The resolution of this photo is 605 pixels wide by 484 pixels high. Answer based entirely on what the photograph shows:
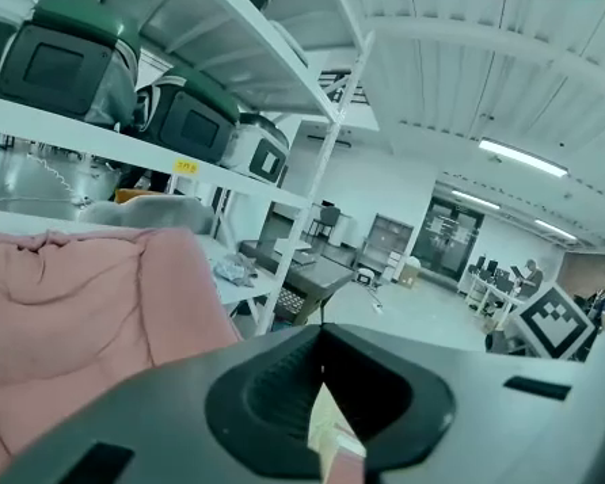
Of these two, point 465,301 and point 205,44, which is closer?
point 205,44

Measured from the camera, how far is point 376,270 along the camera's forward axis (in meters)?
4.307

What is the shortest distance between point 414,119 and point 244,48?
320.8cm

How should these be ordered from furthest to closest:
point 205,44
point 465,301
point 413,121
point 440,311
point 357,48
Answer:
point 465,301 > point 440,311 > point 413,121 > point 357,48 > point 205,44

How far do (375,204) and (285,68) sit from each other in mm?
4041

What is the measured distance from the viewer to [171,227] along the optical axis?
1.010 metres

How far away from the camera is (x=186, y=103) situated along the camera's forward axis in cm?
43.2

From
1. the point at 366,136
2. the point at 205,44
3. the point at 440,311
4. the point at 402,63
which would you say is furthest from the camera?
the point at 366,136

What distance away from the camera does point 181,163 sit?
15.93 inches

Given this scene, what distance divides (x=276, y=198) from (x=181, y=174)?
14.09 inches

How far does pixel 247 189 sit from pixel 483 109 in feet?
9.627

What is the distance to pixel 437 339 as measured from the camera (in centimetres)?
233.9

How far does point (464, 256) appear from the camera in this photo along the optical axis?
13.970 feet

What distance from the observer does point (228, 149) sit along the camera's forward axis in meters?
0.676

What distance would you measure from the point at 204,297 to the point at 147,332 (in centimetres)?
14.0

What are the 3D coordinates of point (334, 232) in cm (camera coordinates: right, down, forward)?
(69.0, -20.1, 438.3)

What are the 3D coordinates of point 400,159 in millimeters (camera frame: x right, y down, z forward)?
(2114, -1760, 3874)

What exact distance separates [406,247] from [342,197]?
5.852 feet

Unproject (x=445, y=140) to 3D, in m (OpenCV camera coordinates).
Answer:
(2.392, -1.667, 2.697)

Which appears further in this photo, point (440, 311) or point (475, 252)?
point (475, 252)

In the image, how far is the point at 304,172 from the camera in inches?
189.57

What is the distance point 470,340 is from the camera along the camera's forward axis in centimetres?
240.0

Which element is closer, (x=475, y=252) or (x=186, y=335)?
(x=186, y=335)
